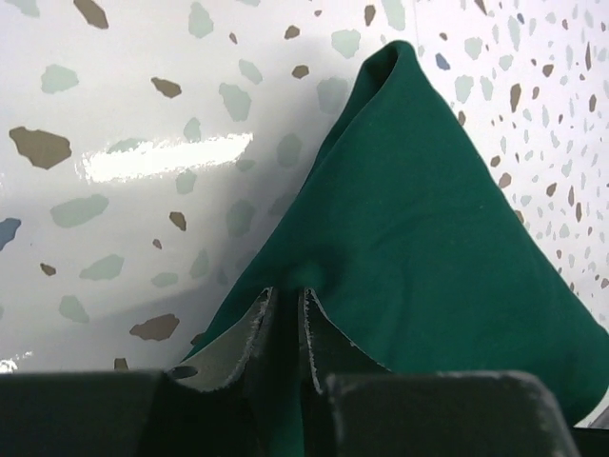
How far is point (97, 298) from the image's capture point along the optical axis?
156 mm

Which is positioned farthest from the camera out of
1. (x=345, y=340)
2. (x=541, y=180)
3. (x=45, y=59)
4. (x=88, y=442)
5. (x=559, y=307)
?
(x=541, y=180)

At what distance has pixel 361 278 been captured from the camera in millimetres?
180

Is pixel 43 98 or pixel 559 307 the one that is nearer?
pixel 43 98

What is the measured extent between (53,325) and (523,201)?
34.3cm

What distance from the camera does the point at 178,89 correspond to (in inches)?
6.60

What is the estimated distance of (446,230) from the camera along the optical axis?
199 mm

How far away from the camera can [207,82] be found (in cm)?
17.4

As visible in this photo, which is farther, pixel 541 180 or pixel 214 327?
pixel 541 180

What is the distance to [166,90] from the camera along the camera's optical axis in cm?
16.5

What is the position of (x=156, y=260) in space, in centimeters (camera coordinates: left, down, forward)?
(7.0, 1.3, 16.8)

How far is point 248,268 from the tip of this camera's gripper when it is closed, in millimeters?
21

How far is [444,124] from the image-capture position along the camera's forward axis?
18.0 centimetres

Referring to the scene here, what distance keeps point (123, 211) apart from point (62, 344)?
5.9cm

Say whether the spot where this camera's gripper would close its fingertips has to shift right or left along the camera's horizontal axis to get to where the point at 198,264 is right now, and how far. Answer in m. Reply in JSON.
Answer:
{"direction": "left", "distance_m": 0.046}

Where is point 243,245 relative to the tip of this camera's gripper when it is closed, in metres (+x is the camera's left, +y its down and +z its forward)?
(0.026, -0.018, 0.040)

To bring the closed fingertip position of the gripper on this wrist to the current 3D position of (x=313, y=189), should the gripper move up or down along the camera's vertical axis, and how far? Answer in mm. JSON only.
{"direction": "up", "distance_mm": 42}

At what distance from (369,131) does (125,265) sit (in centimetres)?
12.1

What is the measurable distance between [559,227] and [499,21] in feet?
0.652

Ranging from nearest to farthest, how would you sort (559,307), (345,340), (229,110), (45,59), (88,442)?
(88,442), (345,340), (45,59), (229,110), (559,307)

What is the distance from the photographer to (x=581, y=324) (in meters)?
0.267

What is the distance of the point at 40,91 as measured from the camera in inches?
5.57

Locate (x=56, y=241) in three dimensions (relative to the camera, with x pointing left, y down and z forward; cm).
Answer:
(10.2, 0.4, 14.7)

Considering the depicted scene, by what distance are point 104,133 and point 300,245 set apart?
0.094 metres

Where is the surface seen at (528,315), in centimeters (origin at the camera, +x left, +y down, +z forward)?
(-14.1, 5.4, 23.8)

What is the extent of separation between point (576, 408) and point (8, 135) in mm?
384

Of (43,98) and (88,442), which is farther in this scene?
(43,98)
